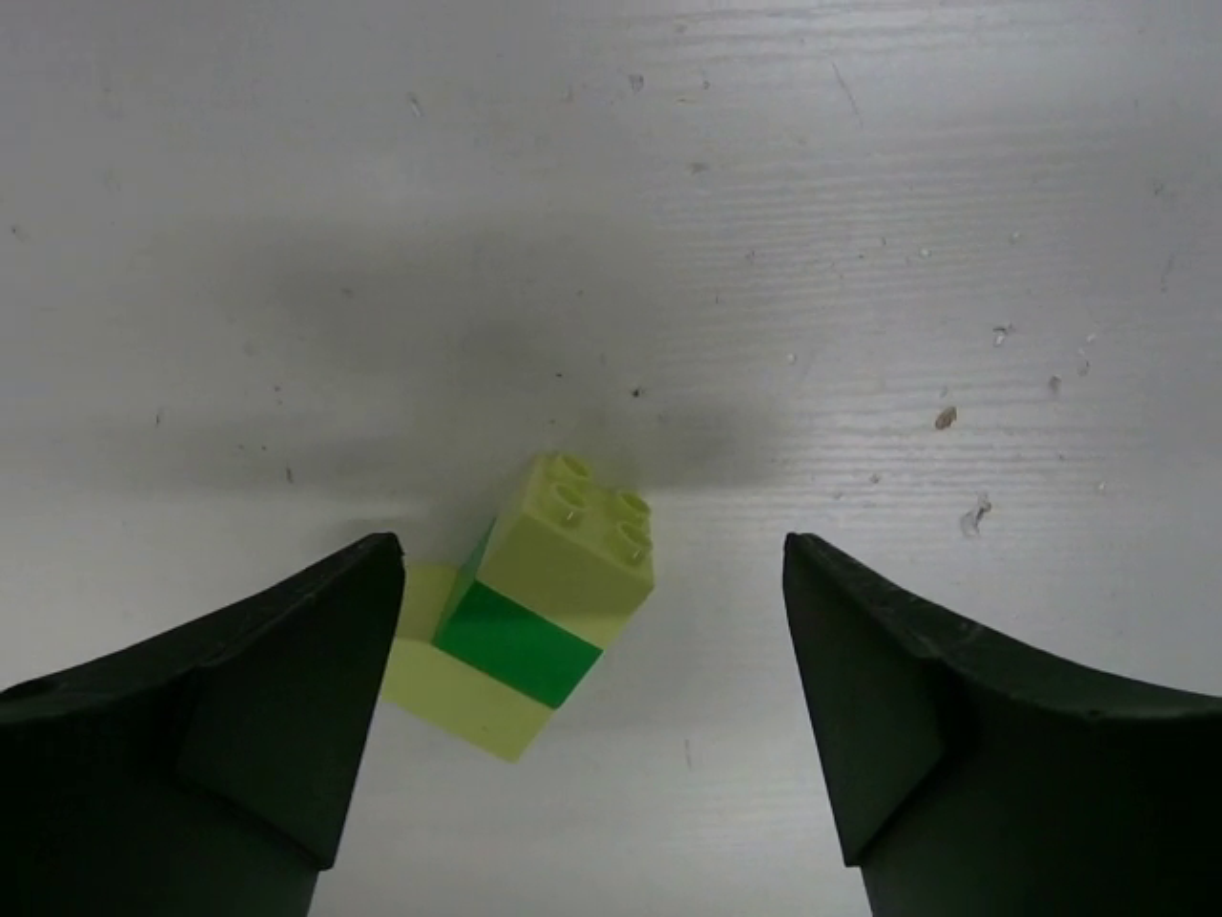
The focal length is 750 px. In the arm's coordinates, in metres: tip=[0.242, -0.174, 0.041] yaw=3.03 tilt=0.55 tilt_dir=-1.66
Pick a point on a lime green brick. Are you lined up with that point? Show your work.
Lime green brick: pixel (566, 554)
Spot straight below the gripper: (587, 550)
Gap right in the picture ~ -0.004 m
Gap up in the picture ~ 0.000 m
Picture right, in the arm's axes = (cos(yaw), sin(yaw)) = (cos(3.03), sin(3.03)) = (-0.994, 0.111)
Picture up, in the arm's axes = (-sin(yaw), cos(yaw)) = (-0.111, -0.994)
Move = gap right * picture right + gap up * picture up = -0.004 * (-0.994, 0.111) + 0.000 * (-0.111, -0.994) = (0.004, 0.000) m
New position = tip + move = (0.242, -0.174) + (0.004, 0.000) = (0.246, -0.174) m
Length of the move = sqrt(0.004**2 + 0.000**2) = 0.004 m
Lined up (within 0.02 m)? 0.004 < 0.02, so yes
